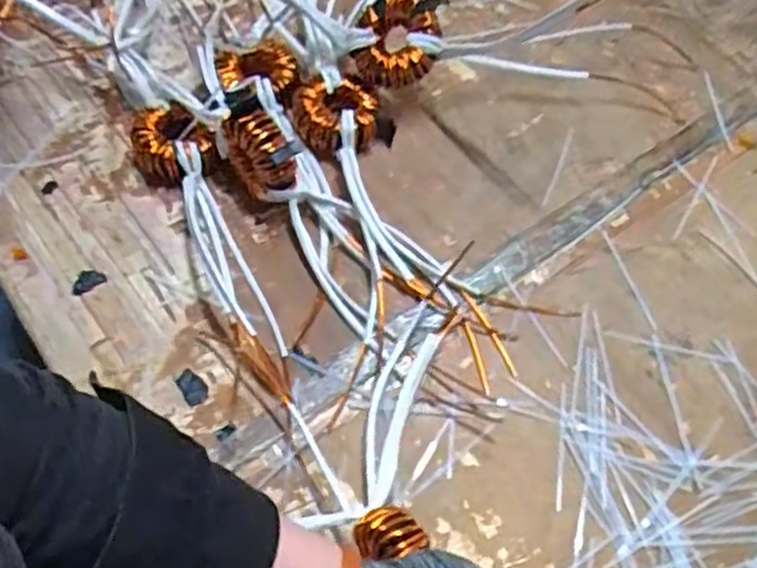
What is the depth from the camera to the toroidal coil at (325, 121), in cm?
76.4
